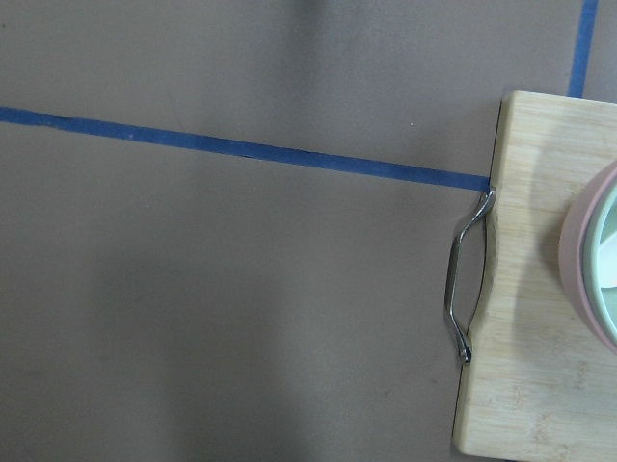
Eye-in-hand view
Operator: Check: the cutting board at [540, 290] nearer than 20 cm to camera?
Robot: no
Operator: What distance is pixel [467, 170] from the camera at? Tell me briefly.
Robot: About 30.0 cm.
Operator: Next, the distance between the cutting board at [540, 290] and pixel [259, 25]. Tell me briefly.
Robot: My estimate is 25.3 cm.
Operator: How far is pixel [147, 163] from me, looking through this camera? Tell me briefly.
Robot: It's 29.9 cm away.
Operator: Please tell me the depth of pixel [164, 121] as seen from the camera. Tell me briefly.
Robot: Estimated at 29.8 cm.
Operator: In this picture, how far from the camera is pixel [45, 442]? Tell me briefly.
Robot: About 30.7 cm.
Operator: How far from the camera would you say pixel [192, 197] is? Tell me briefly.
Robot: It's about 30.0 cm away.
